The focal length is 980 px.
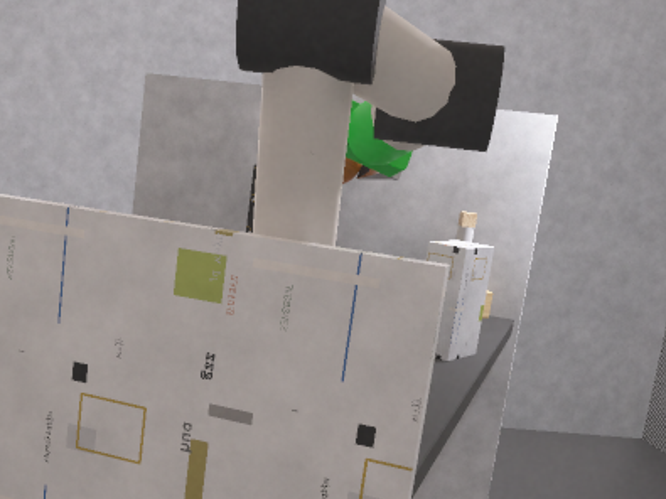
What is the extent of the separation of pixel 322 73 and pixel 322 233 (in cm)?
14.1

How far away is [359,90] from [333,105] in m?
0.06

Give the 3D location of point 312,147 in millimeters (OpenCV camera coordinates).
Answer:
(-17, -82, 805)

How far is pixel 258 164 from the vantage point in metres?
0.84

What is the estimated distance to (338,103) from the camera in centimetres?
79.9

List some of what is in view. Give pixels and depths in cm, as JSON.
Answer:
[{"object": "box", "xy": [461, 295], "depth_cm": 140.5}]

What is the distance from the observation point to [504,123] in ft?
6.04

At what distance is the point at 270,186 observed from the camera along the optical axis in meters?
0.83

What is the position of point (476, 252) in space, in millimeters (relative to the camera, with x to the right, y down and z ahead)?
(201, 5, 1420)

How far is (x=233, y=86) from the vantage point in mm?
1970

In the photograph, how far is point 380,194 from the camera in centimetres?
190.9

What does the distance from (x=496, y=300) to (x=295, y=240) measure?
1084mm

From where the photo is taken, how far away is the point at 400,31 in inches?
32.59

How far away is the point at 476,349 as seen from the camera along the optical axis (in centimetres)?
148.6
